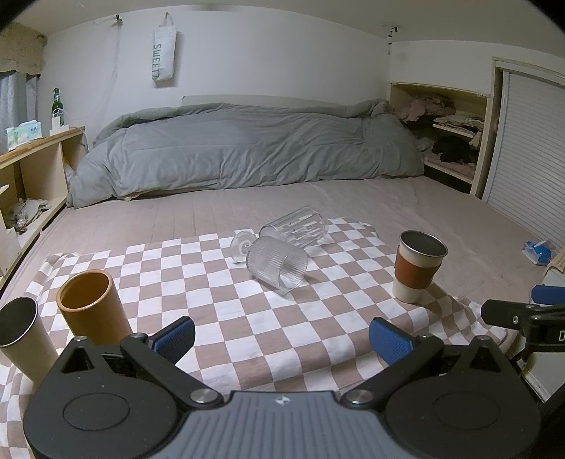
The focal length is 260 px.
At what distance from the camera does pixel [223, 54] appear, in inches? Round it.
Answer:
Looking through the camera, pixel [223, 54] is about 42 inches away.
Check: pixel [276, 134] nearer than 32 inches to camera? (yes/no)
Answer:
no
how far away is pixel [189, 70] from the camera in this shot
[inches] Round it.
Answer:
Pixel [189, 70] is at a depth of 41 inches.
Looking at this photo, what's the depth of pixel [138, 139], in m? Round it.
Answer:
From where the picture was taken, pixel [138, 139] is about 0.92 metres away.
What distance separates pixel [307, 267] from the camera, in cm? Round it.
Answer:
From the viewpoint of this photo, pixel [307, 267] is 47 centimetres away.
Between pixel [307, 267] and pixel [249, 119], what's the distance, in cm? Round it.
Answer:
From pixel [307, 267] to pixel [249, 119] it is 102 centimetres.
